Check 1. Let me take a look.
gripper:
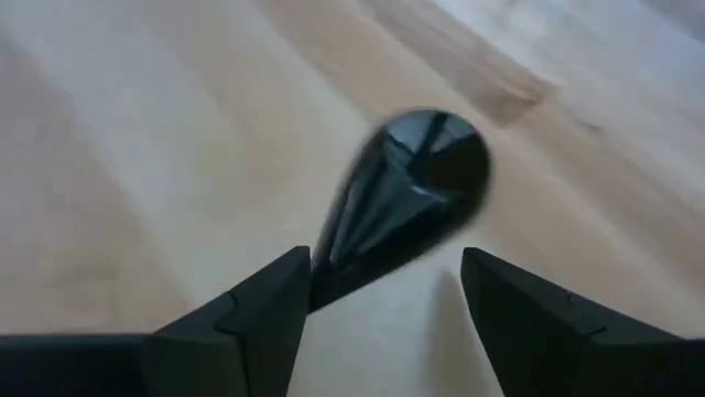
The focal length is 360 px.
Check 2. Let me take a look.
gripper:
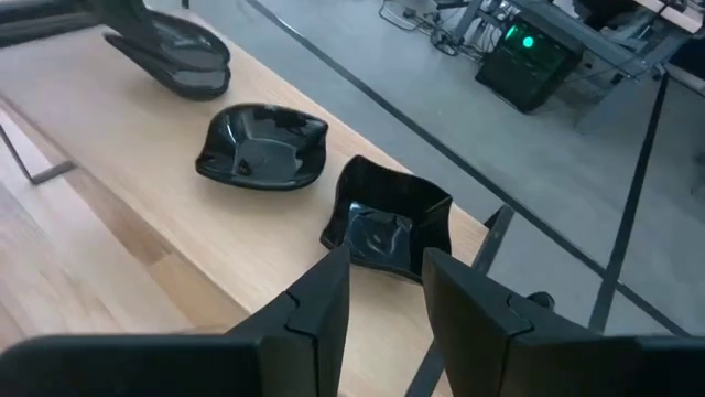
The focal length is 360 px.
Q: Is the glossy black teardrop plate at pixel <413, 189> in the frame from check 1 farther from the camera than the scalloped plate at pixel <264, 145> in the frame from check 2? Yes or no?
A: No
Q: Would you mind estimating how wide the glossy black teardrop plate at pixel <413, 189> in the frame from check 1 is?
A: Roughly 0.042 m
